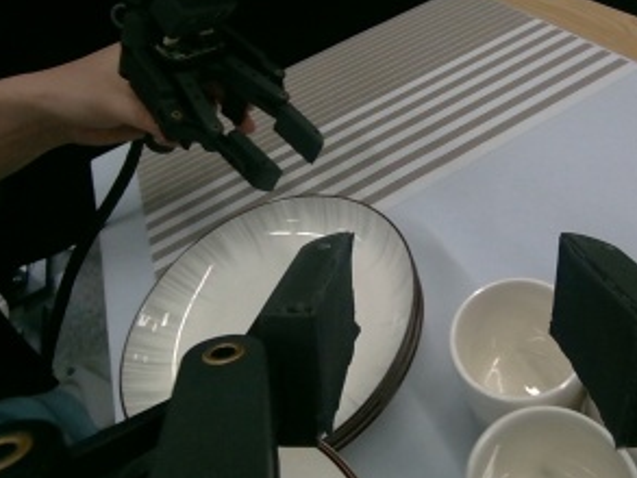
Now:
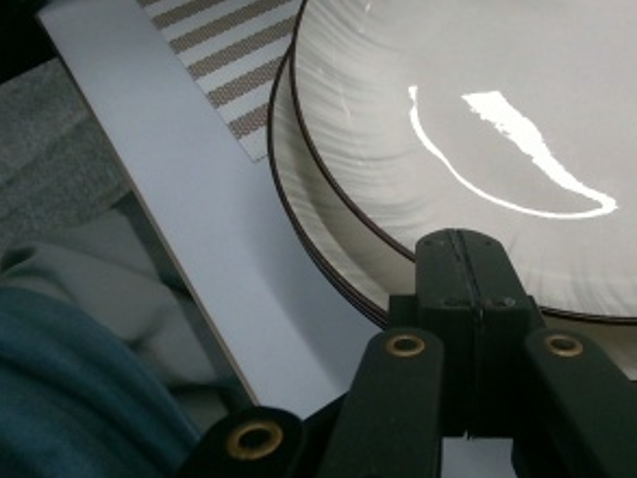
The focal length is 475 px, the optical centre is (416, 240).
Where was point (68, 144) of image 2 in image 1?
hidden
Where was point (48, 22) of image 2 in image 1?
[102, 238]
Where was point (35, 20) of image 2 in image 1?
[97, 237]
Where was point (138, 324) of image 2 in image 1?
[103, 420]
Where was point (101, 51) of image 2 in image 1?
[119, 258]
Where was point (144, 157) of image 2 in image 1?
[117, 327]
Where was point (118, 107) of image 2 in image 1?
[116, 295]
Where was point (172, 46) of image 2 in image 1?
[152, 257]
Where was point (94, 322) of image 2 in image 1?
[81, 417]
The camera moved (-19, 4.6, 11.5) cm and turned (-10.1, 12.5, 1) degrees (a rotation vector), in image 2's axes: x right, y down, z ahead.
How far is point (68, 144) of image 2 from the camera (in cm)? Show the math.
Match in image 1: hidden, so can't triangulate
Depth by eye ≈ 108.5 cm
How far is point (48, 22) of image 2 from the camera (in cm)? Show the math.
Match in image 1: (102, 238)
Lens distortion: small
With the camera's turn undone = (102, 238) rotated by (10.1, -12.5, -1) degrees = (-84, 152)
Parallax in x = -84 - 48 = -132 px
Pixels from centre = -84 - 416 = -500 px
Depth = (focal length * move right - pixels from centre * move ahead) / parallax = (475 * (-19) - (-500) * 11.5) / (-132) = (-9025 - (-5750)) / (-132) = -3275 / (-132) = 24.8 cm
